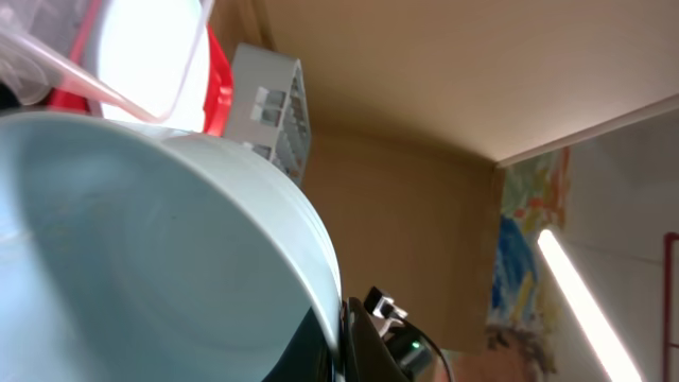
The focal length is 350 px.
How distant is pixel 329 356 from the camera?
6.8cm

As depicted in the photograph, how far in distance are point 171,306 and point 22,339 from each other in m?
0.045

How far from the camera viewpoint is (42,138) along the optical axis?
9.6 cm

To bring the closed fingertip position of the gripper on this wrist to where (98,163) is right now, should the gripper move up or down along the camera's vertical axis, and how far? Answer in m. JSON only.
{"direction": "up", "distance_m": 0.043}

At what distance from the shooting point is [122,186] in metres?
0.123

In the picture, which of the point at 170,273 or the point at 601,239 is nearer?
the point at 170,273

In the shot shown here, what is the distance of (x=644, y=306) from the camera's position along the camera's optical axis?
191.9 centimetres

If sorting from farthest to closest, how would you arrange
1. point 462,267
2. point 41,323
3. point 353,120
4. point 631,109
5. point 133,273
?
point 462,267, point 353,120, point 631,109, point 133,273, point 41,323

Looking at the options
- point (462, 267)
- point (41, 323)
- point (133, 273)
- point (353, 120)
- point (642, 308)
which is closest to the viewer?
point (41, 323)

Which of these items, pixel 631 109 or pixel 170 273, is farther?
pixel 631 109

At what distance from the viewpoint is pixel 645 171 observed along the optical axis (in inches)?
79.08

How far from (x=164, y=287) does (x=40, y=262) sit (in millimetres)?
42

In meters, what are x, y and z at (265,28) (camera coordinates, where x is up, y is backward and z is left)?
(0.314, -0.655, 0.143)

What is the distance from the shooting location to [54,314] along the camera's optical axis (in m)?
0.120

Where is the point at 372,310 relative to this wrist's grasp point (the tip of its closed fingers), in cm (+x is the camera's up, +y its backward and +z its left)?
(-16.0, -47.0, -5.4)

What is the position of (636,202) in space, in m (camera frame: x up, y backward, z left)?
(-0.058, -2.005, -1.741)

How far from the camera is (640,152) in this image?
2027mm

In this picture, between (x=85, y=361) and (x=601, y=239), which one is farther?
(x=601, y=239)

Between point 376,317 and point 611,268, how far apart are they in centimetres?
207.8

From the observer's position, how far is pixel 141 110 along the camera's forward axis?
1.077ft

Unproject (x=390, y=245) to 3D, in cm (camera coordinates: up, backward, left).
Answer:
(-16.4, -106.3, -15.6)

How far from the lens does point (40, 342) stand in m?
0.115

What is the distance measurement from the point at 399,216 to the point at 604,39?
0.673 metres

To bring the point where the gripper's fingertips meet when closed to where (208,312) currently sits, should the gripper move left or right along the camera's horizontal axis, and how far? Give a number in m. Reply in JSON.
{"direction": "left", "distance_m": 0.053}

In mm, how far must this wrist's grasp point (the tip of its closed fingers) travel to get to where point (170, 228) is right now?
81

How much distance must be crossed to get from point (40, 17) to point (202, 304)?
21.4cm

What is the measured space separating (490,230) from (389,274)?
33.8 centimetres
